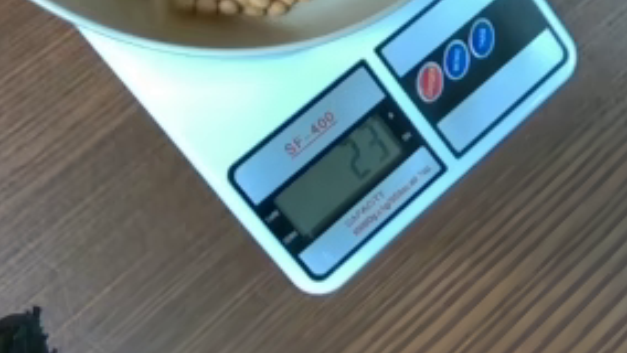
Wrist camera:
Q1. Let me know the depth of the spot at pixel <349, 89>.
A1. Approximately 27.1 cm.

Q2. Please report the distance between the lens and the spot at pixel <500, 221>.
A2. Estimated at 29.9 cm.

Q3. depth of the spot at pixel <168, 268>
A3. Roughly 28.4 cm.

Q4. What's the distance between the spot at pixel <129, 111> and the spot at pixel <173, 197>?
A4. Somewhere around 3.7 cm.

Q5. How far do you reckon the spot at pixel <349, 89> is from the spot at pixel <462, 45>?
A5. approx 5.0 cm

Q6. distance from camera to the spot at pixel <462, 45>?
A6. Looks like 27.9 cm.

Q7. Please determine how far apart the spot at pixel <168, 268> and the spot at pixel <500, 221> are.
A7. Close to 13.4 cm.

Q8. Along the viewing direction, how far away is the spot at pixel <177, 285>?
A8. The spot at pixel <177, 285> sits about 28.5 cm away.

